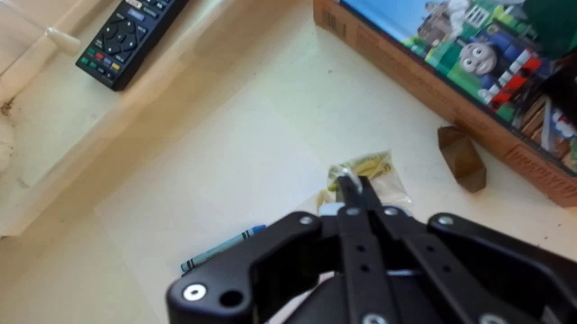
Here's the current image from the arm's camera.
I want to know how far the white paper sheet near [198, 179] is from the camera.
34.4 centimeters.

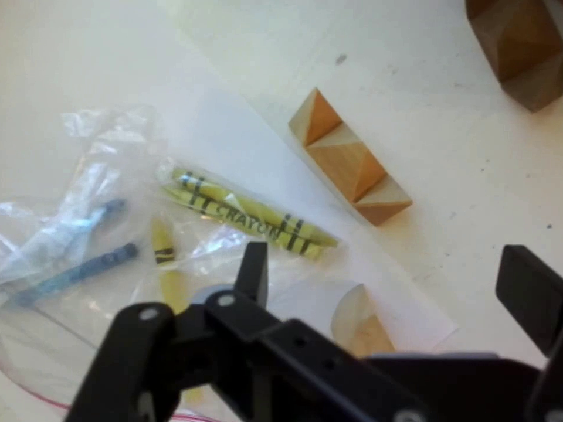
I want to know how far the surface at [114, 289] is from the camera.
23.1 centimeters.

